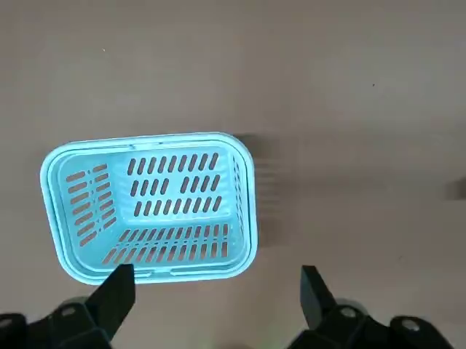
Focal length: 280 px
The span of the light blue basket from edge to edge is 12.6 in.
